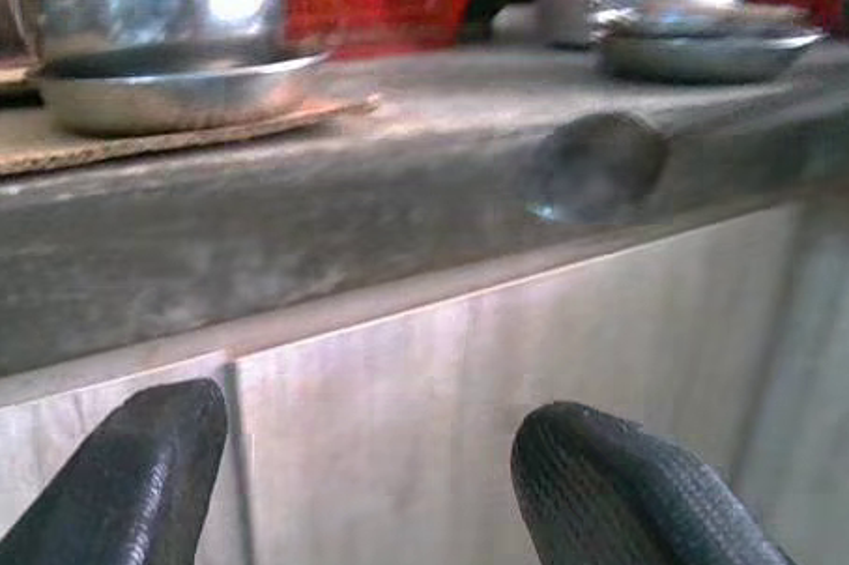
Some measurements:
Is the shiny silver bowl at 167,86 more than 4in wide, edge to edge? No.
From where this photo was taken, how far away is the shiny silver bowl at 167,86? That's 0.352m.
